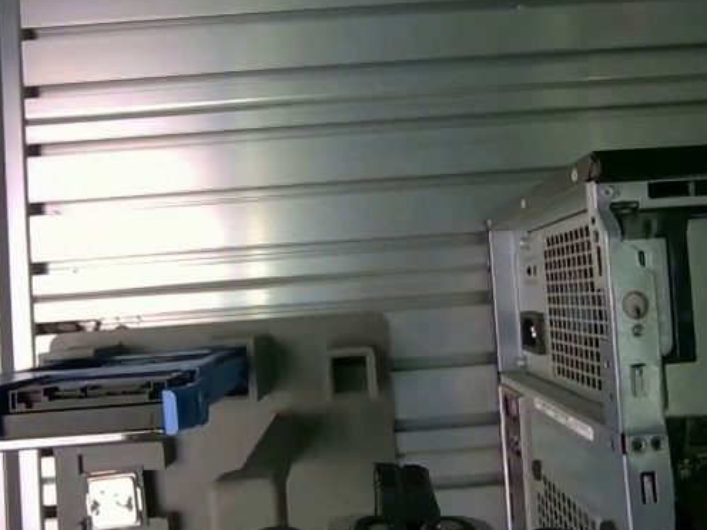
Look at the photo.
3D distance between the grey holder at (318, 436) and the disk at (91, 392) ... 176 millimeters.
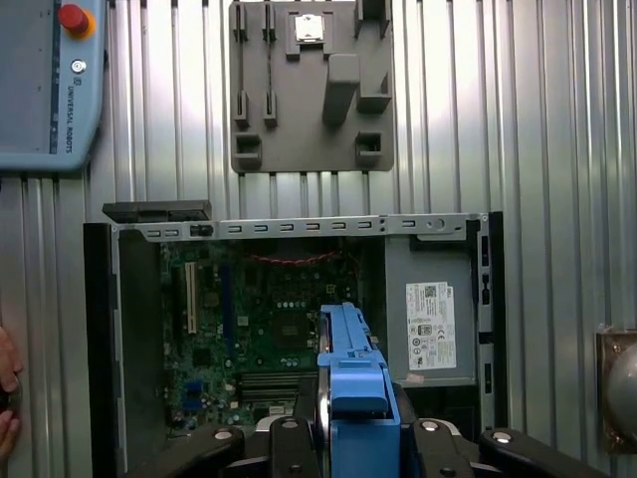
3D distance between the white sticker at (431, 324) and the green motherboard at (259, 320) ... 224 millimeters.
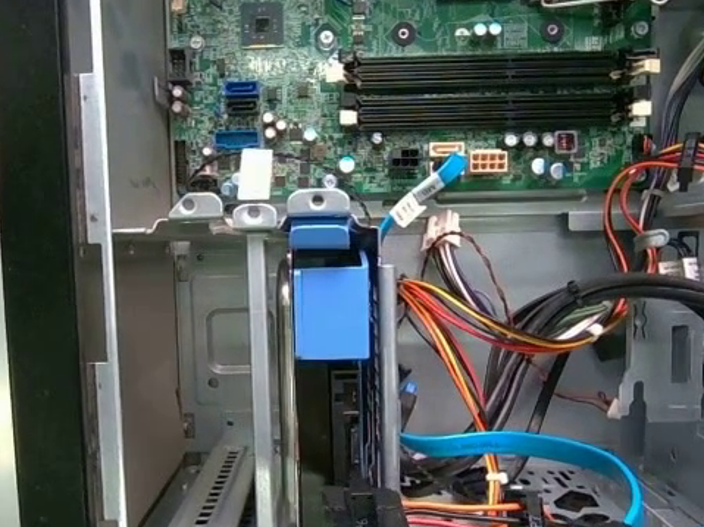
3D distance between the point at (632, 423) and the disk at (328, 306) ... 240 millimeters.
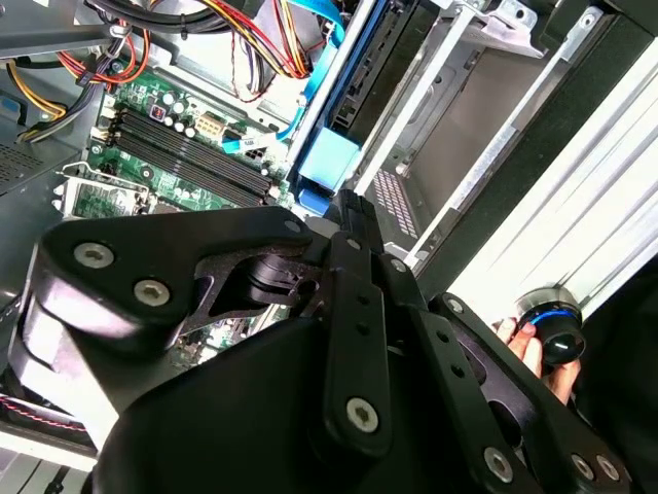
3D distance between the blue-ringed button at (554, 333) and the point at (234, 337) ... 324 millimeters.
